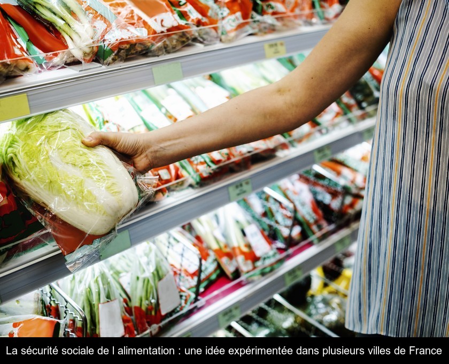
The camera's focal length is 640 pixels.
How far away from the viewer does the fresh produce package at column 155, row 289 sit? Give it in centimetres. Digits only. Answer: 167.4
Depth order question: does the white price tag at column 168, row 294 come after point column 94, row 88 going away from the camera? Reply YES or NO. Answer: YES
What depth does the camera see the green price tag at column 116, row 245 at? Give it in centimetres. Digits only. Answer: 148.3
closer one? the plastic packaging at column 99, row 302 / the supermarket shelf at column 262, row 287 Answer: plastic packaging
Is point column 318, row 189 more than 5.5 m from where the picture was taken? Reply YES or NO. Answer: NO
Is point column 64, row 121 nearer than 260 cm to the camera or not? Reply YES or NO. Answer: YES
